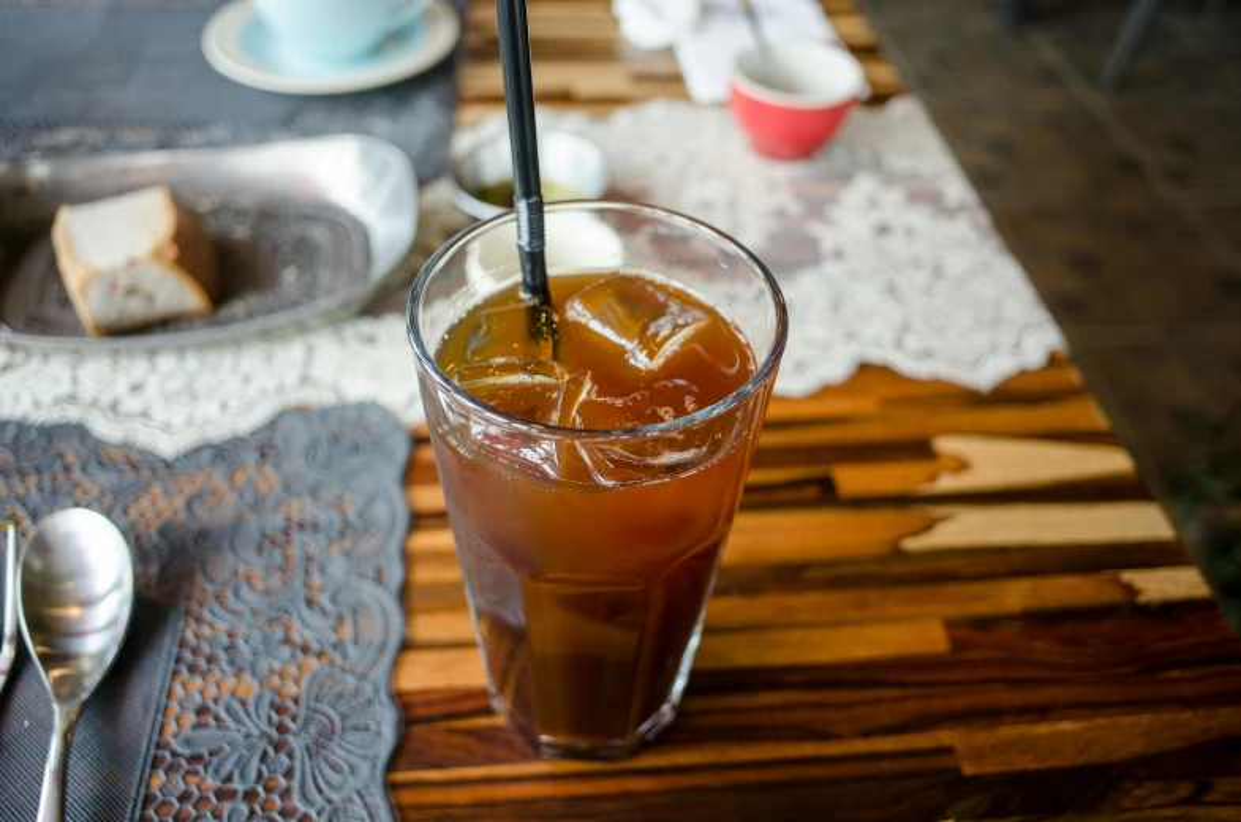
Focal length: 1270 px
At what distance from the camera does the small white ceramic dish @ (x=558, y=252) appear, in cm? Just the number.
37.4
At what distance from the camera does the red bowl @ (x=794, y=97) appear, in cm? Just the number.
56.3
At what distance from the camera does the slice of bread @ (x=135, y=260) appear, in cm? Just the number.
45.0
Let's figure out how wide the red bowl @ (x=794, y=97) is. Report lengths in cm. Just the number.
5.9
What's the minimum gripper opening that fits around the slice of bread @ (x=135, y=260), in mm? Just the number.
61
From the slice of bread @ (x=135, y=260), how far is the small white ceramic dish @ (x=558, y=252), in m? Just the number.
0.172
